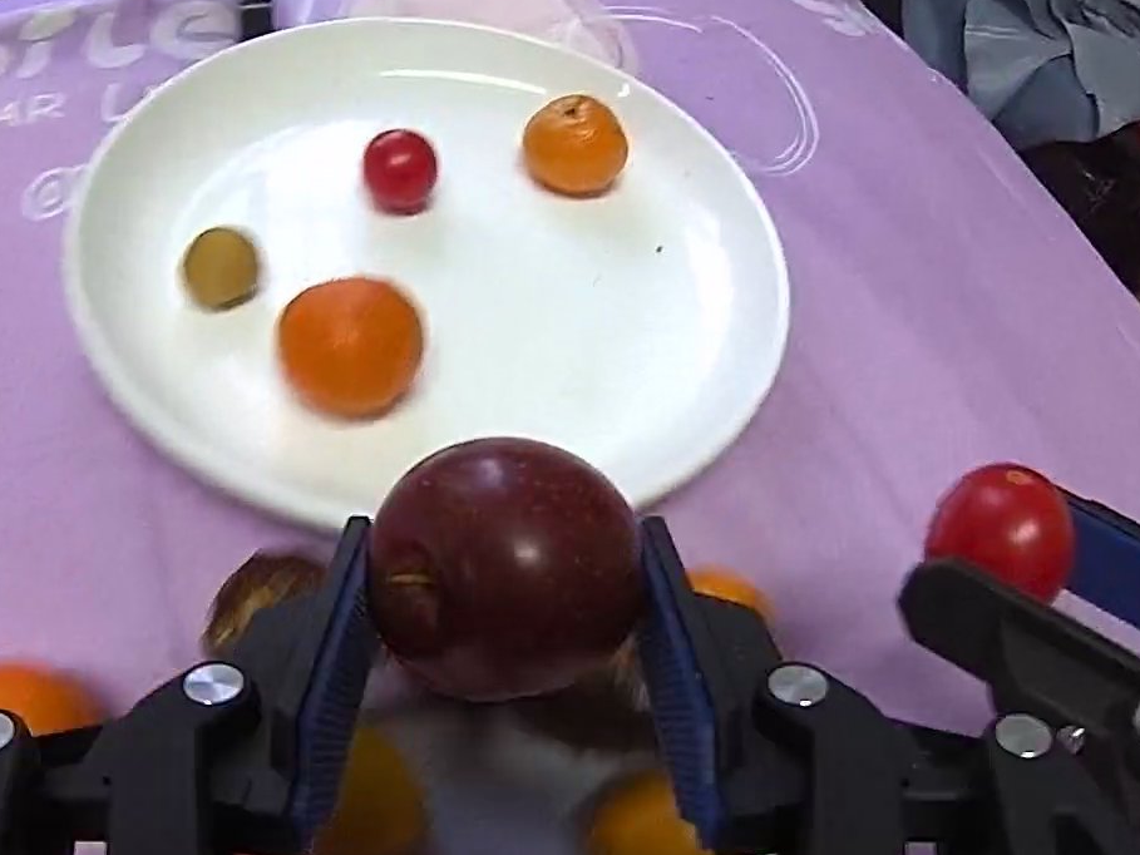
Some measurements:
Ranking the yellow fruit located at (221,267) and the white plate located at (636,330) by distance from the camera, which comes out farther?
Measured from the camera, the farther of the yellow fruit located at (221,267) and the white plate located at (636,330) is the white plate.
